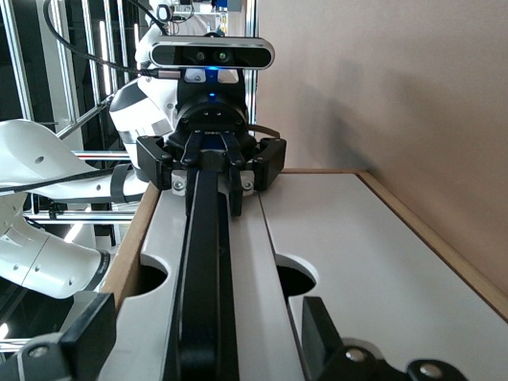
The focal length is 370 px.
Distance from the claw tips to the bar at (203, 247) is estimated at 2.7 centimetres.
